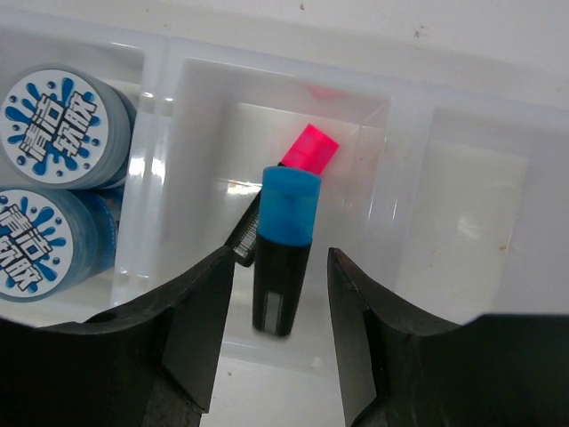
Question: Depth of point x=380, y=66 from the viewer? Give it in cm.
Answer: about 23.9 cm

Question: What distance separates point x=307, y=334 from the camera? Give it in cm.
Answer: about 25.1 cm

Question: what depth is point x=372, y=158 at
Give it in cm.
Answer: about 17.6 cm

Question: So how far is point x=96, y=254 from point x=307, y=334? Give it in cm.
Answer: about 14.8 cm

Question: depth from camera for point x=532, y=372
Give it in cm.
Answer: about 3.0 cm

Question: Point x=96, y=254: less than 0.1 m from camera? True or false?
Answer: false

